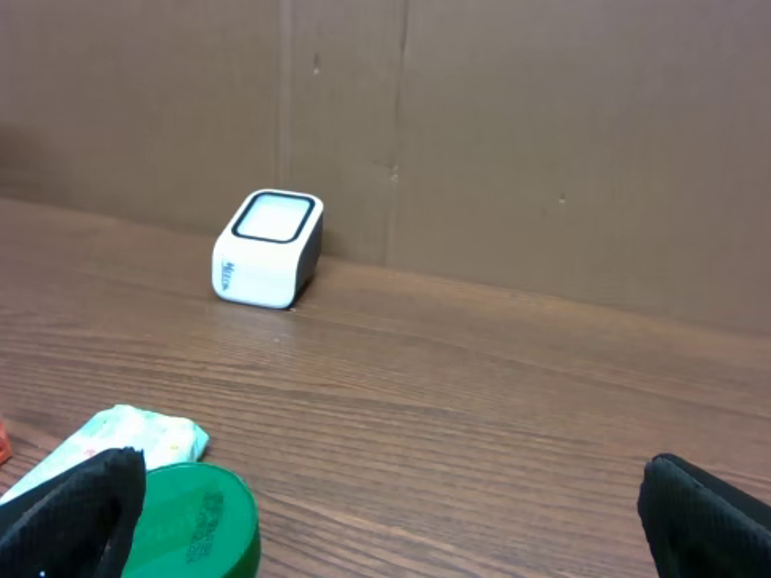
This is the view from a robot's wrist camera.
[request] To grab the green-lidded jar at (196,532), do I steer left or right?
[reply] left
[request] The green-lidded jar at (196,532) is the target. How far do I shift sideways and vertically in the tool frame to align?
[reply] left 3.0 inches and down 3.8 inches
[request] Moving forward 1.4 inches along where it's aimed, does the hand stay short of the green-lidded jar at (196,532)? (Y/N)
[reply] Y
